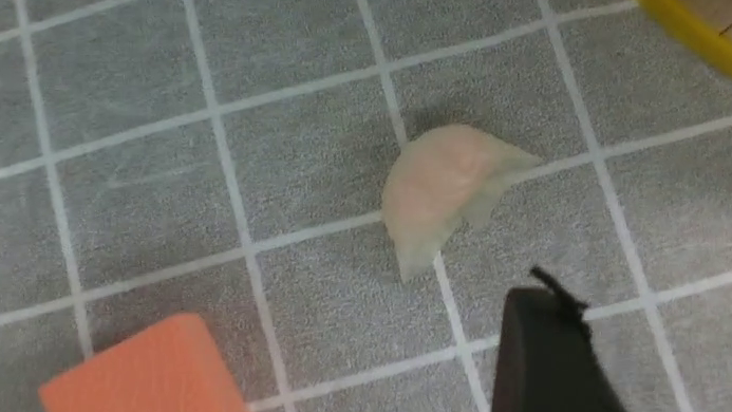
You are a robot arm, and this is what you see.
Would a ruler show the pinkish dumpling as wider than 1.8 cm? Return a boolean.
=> true
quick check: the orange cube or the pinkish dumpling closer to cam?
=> orange cube
